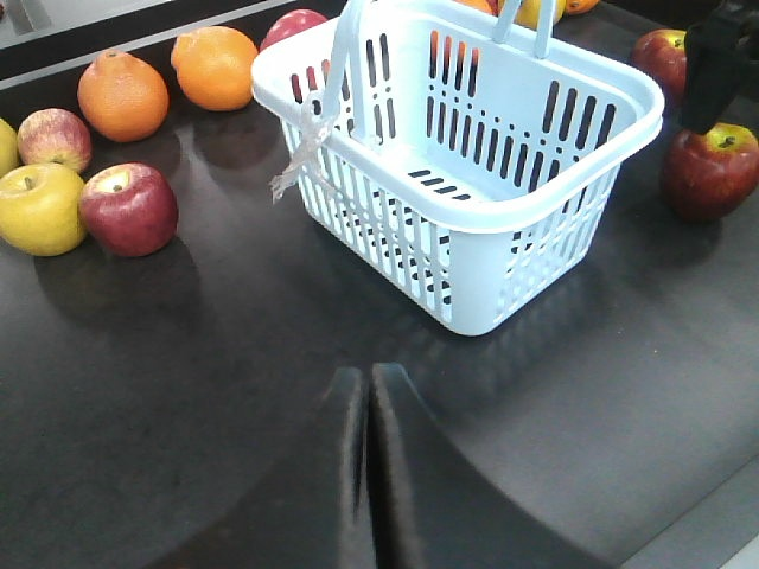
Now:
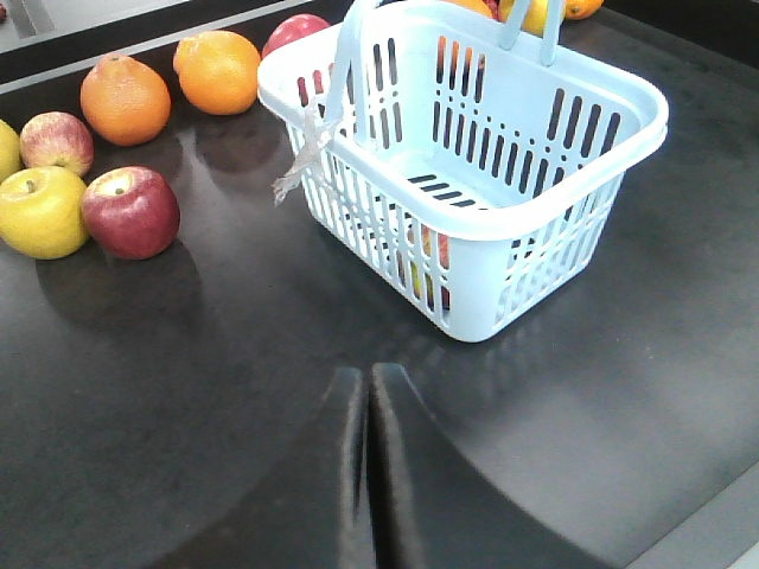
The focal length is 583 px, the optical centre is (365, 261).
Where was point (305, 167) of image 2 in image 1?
[302, 165]
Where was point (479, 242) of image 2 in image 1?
[478, 237]
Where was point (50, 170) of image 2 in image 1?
[48, 166]
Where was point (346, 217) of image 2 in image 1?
[344, 214]
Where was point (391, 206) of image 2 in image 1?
[391, 201]
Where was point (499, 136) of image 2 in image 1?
[494, 130]
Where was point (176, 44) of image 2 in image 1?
[173, 40]
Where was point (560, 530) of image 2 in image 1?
[559, 524]
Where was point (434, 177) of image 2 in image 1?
[429, 172]
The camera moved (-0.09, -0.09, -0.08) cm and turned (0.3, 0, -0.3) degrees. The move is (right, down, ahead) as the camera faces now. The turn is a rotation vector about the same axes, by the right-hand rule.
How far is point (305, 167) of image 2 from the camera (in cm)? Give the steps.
Same point in image 1: (302, 165)
Lens distortion: small
Without the rotation = (302, 165) rotated by (-0.3, 0, 0.3) degrees = (303, 168)
Shift in x = 303 - 305 = -2 px, too small to triangulate
Depth: about 40.1 cm
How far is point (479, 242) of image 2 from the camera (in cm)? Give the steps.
Same point in image 1: (478, 237)
Lens distortion: small
Without the rotation = (478, 237) rotated by (-0.3, 0, 0.3) degrees = (478, 241)
Shift in x = 478 - 479 = -1 px, too small to triangulate
Depth: about 34.6 cm
